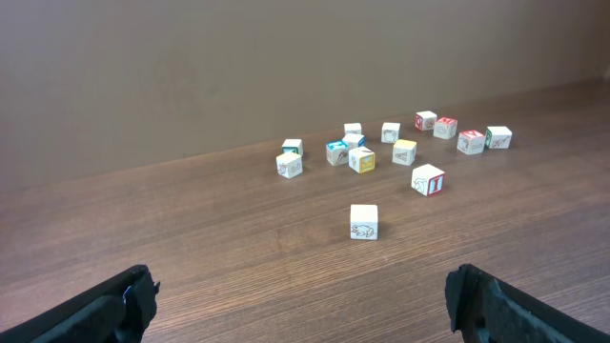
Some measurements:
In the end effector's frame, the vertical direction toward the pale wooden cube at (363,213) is down.
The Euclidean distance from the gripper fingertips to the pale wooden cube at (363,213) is 0.271 metres.
